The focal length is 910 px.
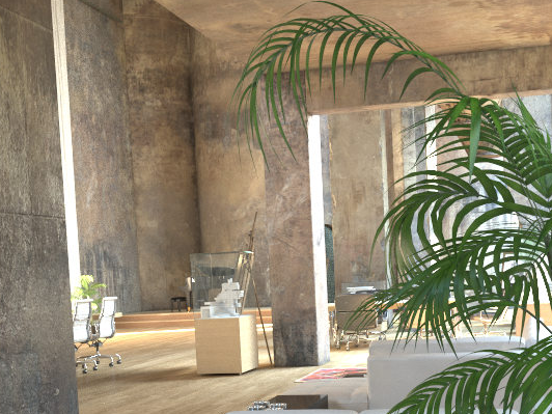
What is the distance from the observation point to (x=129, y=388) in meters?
10.4

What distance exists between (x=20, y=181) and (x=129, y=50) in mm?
23285

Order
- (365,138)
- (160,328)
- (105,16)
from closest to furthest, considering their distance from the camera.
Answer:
(365,138), (160,328), (105,16)

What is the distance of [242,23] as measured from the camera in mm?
9879

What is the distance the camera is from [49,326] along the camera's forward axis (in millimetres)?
5367

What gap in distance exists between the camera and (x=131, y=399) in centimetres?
940

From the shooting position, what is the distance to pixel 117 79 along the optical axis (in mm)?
27190

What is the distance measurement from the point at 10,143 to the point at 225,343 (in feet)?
21.3

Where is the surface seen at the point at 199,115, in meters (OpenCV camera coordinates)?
(-2.25, -2.65, 27.86)

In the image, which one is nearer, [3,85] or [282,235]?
[3,85]

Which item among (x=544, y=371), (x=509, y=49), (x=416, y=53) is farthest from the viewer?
(x=509, y=49)

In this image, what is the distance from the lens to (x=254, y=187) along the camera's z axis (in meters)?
26.3

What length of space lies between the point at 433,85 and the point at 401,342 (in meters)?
5.93

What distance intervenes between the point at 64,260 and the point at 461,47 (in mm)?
7039

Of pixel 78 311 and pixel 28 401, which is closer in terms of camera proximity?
pixel 28 401

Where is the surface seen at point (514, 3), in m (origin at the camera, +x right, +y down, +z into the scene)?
(2.42, -2.03, 9.56)

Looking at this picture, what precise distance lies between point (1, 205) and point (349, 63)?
24.7 ft

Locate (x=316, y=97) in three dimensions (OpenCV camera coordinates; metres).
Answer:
(0.54, -1.40, 12.11)

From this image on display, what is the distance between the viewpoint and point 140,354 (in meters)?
15.4

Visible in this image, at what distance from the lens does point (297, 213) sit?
12.1m

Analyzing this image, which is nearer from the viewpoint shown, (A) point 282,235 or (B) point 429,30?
(B) point 429,30

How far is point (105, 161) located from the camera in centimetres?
2592

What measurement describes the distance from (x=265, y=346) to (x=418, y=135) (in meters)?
6.41
